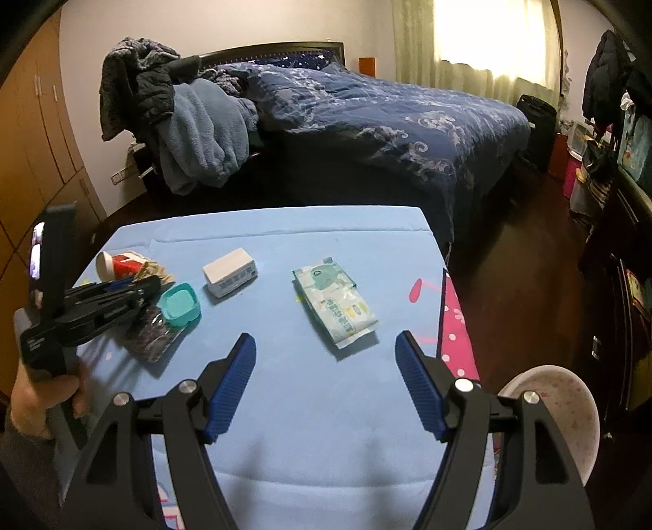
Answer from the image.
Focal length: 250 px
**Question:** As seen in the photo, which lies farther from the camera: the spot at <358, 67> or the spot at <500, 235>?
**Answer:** The spot at <358, 67>

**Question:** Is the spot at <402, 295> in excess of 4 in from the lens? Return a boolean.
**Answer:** True

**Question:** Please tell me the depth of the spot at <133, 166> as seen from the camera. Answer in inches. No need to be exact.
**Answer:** ~56 in

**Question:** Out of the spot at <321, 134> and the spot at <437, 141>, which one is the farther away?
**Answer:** The spot at <321, 134>

